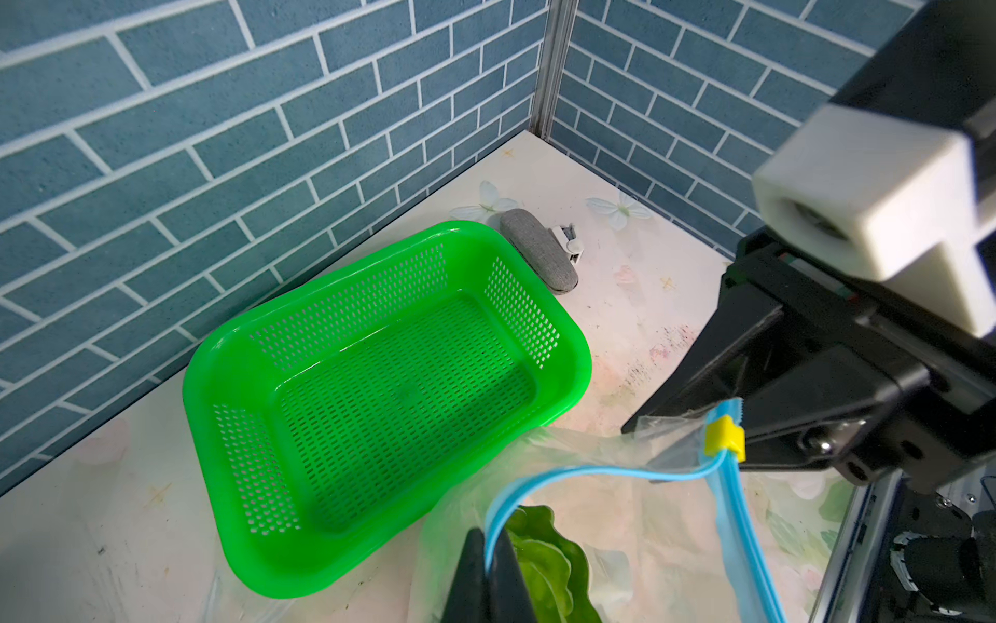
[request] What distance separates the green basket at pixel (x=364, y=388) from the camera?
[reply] Approx. 436 millimeters.
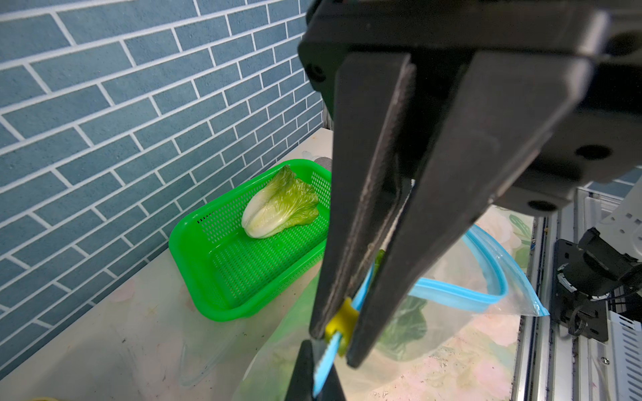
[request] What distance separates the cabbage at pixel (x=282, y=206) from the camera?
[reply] Approx. 505 millimeters.
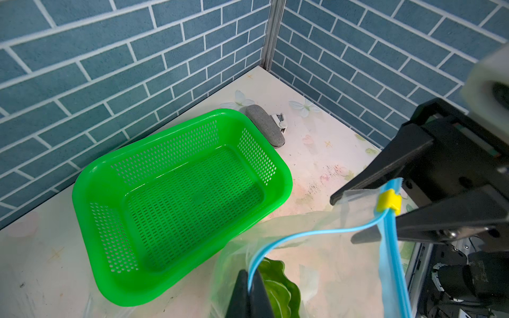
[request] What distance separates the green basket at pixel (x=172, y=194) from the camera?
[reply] Approx. 420 millimeters.
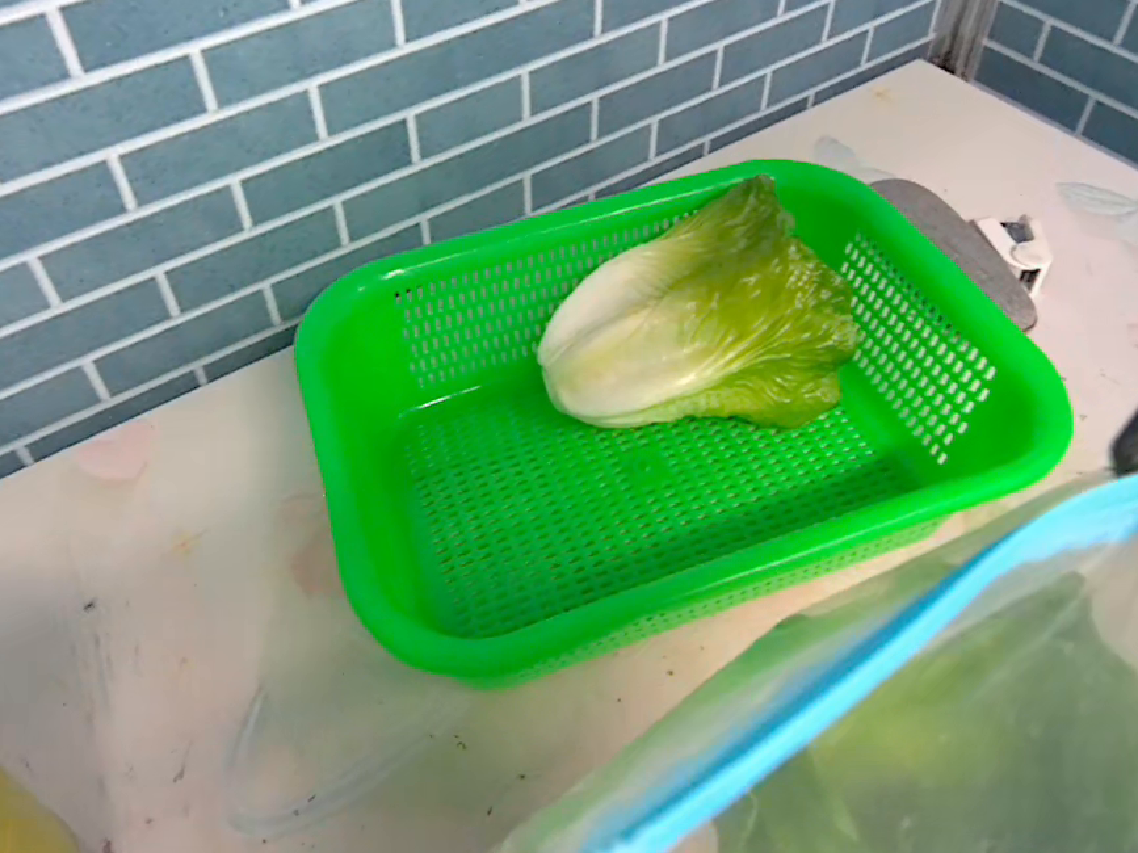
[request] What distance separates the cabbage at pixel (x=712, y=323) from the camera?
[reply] Approx. 505 millimeters.
